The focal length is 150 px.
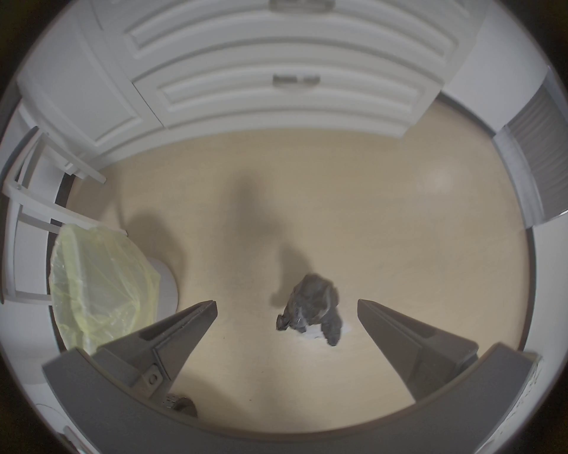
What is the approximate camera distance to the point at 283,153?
404 millimetres

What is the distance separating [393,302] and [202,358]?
1.562ft

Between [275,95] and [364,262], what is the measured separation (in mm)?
464

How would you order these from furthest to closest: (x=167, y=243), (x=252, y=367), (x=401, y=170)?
(x=401, y=170) → (x=167, y=243) → (x=252, y=367)

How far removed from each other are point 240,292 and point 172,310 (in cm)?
17.7

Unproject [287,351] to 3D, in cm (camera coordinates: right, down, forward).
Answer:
(0.7, 27.1, 27.8)

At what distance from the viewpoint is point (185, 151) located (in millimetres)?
417

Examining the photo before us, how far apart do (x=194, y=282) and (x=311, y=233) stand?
30.4 centimetres

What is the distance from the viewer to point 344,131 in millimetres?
427

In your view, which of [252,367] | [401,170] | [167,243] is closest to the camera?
[252,367]

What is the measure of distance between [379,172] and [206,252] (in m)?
0.517

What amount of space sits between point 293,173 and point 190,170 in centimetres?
30.4

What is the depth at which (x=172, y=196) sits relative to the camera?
37.7 centimetres

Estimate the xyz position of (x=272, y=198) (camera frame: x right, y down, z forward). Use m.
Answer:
(-0.029, -0.071, 0.370)

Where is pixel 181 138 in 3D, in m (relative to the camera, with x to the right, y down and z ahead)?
(-0.355, -0.306, 0.421)

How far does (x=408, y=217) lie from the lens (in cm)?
35.5

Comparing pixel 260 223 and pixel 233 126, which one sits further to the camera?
pixel 233 126

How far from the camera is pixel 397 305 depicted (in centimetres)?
29.6

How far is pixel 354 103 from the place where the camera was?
12.76 inches

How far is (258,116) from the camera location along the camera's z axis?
1.259 feet

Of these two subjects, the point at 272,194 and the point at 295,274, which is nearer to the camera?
the point at 295,274

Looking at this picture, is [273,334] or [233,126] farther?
[233,126]

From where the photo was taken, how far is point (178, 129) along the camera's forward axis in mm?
377
